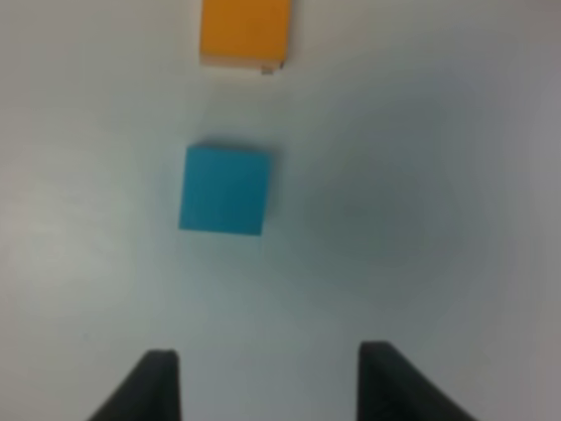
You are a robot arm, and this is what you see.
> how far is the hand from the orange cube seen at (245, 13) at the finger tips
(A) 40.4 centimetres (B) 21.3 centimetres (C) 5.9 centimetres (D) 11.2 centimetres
B
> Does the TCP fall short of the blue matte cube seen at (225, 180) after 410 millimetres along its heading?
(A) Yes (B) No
B
